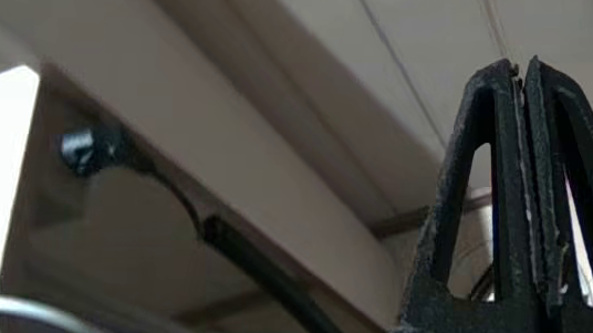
> What distance is the surface at (367, 83) from the camera at?
Roughly 874mm.
> Between the surface at (135, 257) and the surface at (458, 1), which is nearer the lens?
Should be the surface at (458, 1).
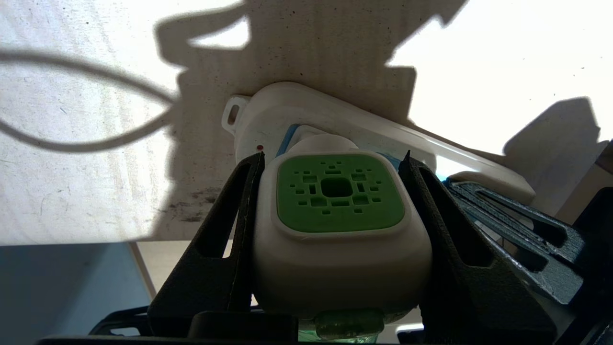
> What distance is the surface at (78, 33) from the camera at?
Roughly 136mm.
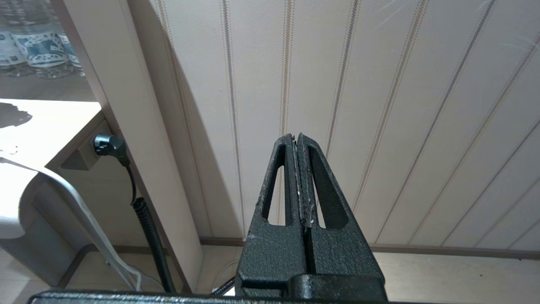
> What distance is the surface at (193, 142) from the camera at?
Roughly 736mm.
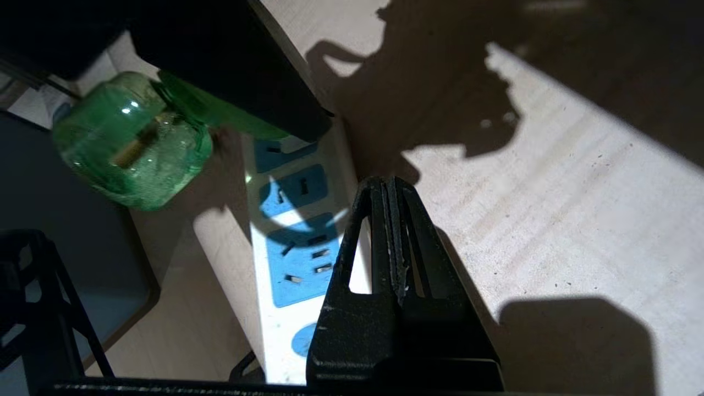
> What distance is the surface at (588, 289) from the camera at?
Roughly 141mm.
